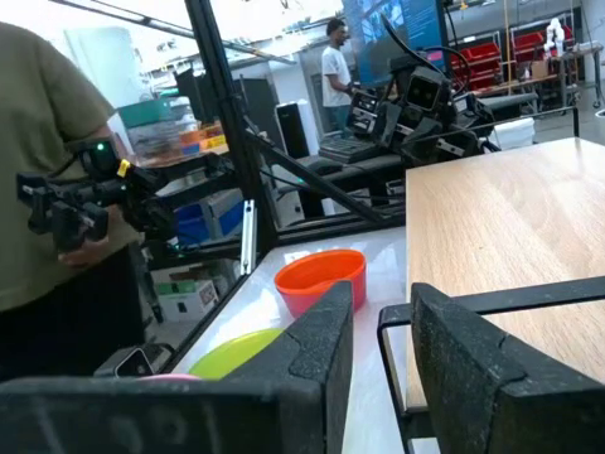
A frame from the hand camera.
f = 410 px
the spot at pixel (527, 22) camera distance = 333.6 cm.
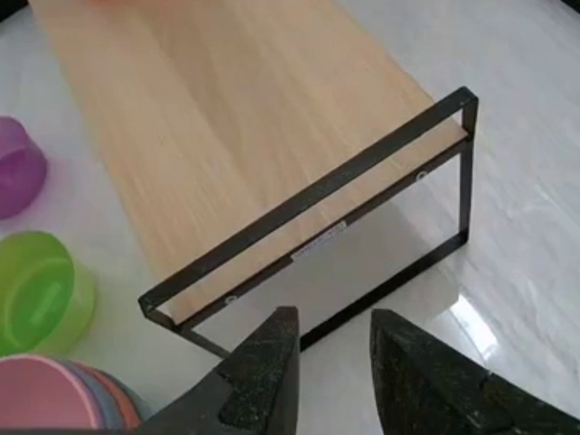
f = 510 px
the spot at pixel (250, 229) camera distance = 26.8 cm.
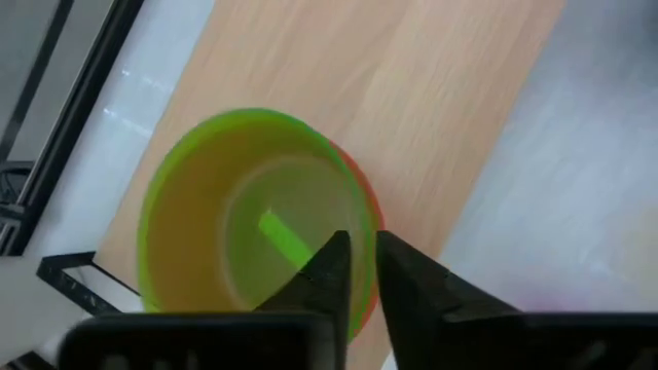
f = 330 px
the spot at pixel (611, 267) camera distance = 30.0 cm.
